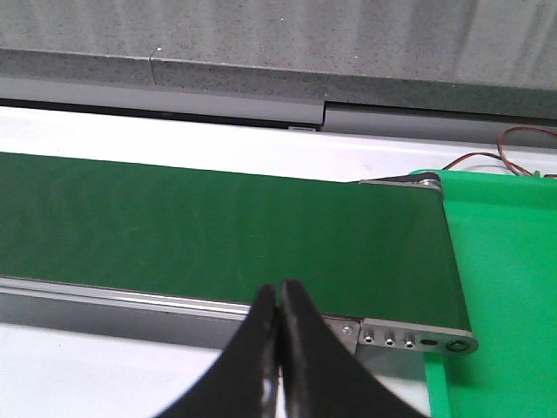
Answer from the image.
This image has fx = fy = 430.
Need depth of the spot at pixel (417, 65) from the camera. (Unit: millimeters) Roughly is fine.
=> It's roughly 542 millimeters from the lens.
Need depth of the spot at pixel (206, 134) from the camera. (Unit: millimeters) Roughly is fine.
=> It's roughly 593 millimeters from the lens.
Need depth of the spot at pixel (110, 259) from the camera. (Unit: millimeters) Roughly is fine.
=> It's roughly 346 millimeters from the lens.
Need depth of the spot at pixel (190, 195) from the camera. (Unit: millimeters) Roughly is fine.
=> It's roughly 402 millimeters from the lens.
